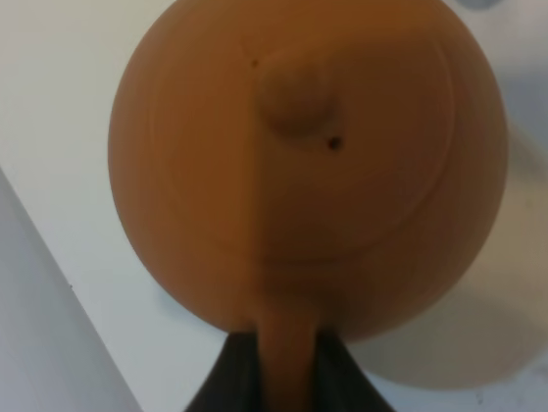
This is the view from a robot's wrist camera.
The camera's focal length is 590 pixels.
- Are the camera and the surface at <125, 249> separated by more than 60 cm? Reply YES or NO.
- NO.
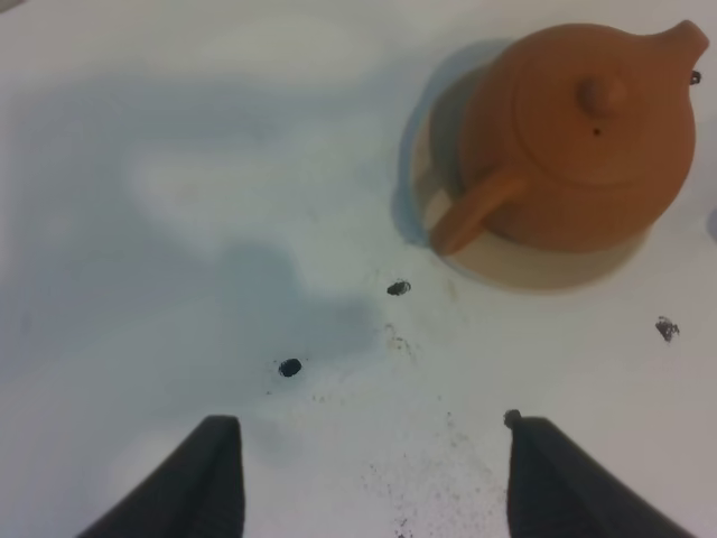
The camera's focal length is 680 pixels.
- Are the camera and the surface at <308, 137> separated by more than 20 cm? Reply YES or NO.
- YES.
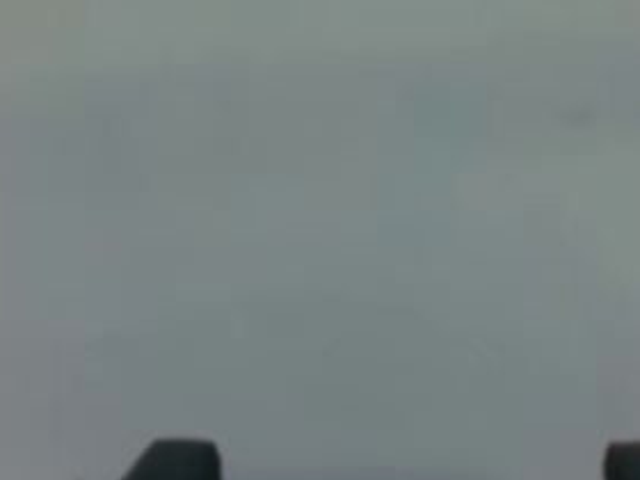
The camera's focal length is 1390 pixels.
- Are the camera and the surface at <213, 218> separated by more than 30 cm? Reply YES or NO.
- YES.
